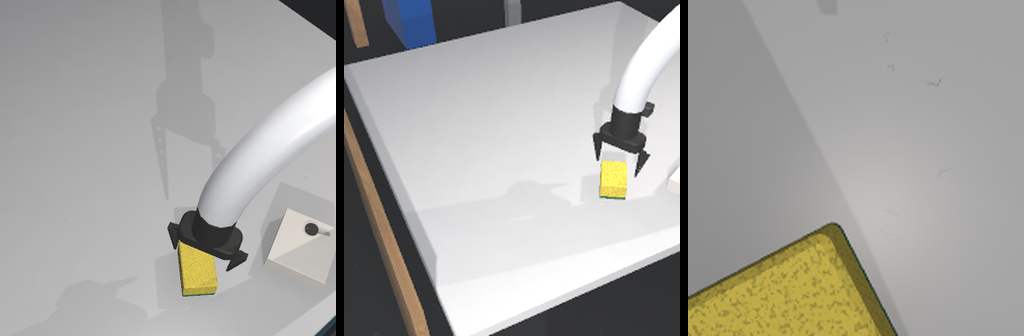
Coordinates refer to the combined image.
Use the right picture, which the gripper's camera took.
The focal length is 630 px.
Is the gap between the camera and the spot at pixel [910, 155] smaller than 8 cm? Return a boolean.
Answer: False
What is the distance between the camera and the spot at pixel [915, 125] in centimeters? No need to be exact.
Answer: About 17 cm.
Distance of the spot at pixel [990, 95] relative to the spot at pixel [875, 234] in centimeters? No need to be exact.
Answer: About 5 cm.
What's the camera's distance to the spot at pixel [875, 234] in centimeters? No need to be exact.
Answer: About 17 cm.
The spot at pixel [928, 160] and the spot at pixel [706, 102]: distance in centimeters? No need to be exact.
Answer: About 6 cm.
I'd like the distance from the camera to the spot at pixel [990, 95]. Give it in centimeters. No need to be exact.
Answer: About 17 cm.
